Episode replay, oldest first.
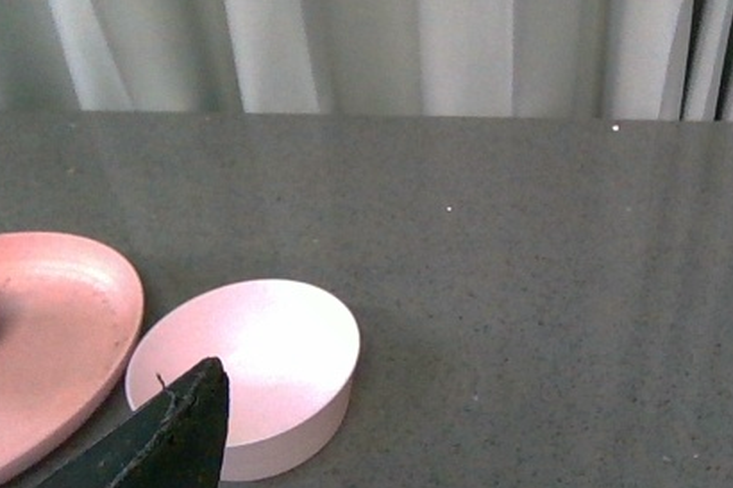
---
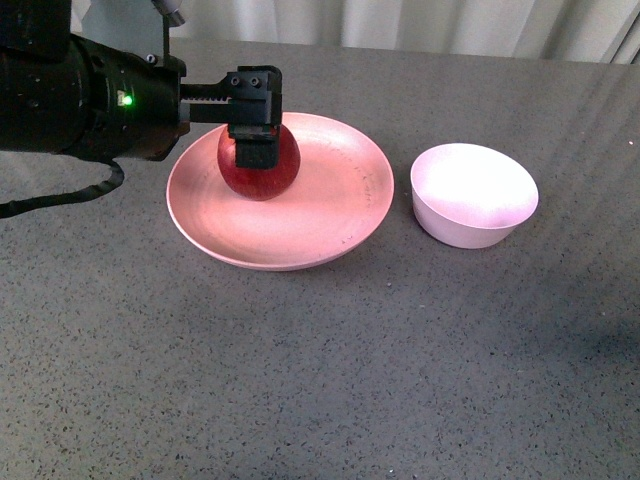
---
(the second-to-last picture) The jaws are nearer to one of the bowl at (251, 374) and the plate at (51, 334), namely the bowl.
